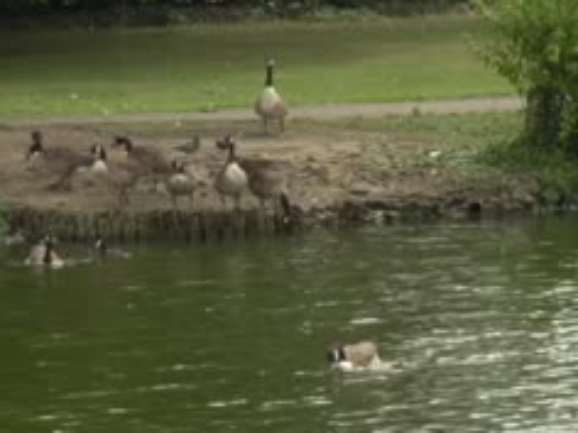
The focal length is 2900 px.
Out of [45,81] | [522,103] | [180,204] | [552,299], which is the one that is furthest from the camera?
[45,81]

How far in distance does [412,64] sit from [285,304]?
19200 millimetres

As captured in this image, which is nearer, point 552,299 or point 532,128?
point 552,299

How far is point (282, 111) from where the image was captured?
32639 mm

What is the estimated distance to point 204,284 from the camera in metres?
25.5

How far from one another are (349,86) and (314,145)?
26.4 feet

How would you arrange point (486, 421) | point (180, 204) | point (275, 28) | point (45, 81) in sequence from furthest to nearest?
point (275, 28) → point (45, 81) → point (180, 204) → point (486, 421)

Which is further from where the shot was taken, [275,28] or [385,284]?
[275,28]

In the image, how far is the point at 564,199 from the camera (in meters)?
30.6

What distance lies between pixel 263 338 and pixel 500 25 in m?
9.93

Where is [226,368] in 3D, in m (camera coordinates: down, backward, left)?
(1.12, -21.50, 0.46)

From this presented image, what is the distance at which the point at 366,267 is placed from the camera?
86.7 ft

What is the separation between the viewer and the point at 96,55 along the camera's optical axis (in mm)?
47163

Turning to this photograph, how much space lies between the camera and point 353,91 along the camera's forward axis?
127 feet

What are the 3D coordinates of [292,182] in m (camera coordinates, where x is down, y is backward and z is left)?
(-0.35, -29.85, -0.04)

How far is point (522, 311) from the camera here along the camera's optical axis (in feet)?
78.2

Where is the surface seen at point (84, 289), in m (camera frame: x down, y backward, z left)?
(0.64, -25.33, 1.79)

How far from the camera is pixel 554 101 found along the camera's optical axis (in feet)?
103

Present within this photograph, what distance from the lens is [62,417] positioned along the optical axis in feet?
64.9

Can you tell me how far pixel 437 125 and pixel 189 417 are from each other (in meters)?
14.1

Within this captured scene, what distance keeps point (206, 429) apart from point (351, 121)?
15196 millimetres

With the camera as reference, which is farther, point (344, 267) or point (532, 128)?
point (532, 128)

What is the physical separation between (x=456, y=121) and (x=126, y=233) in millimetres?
6394
